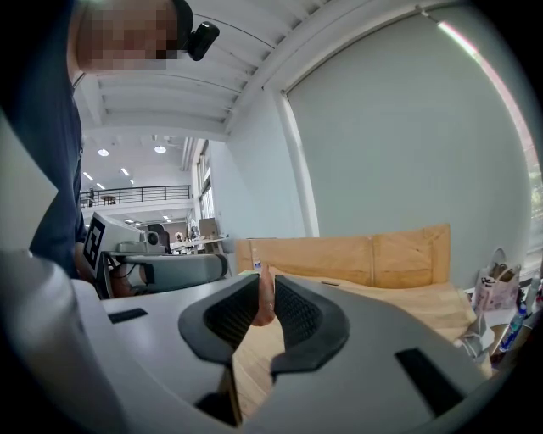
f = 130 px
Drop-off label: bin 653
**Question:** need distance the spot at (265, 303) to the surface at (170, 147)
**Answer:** The Euclidean distance from the spot at (265, 303) to the surface at (170, 147) measures 21.8ft.

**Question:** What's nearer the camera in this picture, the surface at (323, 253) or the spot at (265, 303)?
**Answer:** In the depth comparison of the surface at (323, 253) and the spot at (265, 303), the closer one is the spot at (265, 303).

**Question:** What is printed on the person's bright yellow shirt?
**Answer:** The shirt is dark, not yellow.

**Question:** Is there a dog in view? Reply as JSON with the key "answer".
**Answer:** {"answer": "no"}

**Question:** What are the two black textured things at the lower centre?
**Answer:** They are the gripper's jaws.

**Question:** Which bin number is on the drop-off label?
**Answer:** The drop-off label says bin 653.

